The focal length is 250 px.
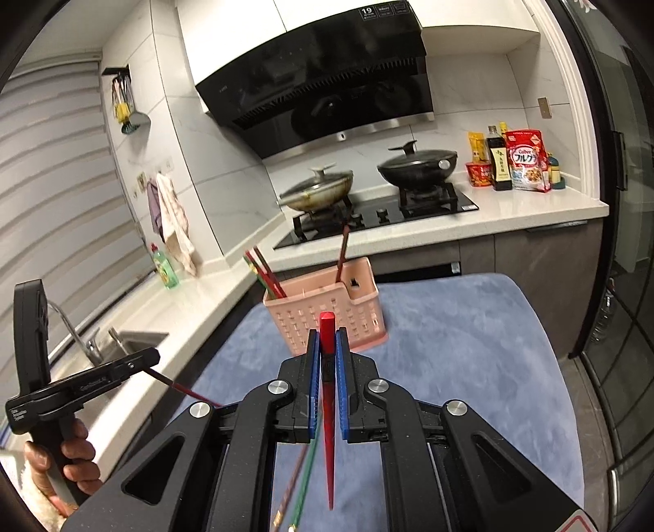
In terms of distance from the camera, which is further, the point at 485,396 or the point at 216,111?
the point at 216,111

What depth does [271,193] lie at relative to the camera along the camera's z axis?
1322 mm

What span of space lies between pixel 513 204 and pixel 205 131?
1208mm

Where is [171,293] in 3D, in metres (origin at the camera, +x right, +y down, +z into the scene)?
(-0.680, 0.078, 0.940)

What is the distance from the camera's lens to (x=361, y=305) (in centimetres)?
41.0

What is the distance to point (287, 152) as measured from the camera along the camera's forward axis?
116.1cm

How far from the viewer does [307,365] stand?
9.0cm

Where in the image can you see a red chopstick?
[328, 409]

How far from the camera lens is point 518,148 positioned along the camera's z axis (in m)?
0.696

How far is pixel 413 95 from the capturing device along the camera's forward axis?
833 mm

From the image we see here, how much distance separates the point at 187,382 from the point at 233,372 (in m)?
0.168

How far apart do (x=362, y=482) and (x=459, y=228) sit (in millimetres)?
659

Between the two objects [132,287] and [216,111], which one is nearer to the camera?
[216,111]

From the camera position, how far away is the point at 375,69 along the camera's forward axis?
72.2 centimetres

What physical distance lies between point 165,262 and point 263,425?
1.174m

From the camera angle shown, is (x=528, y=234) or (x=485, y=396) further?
(x=528, y=234)

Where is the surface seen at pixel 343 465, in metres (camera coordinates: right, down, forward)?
(0.018, 0.247, 0.261)

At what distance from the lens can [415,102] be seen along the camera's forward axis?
864 millimetres
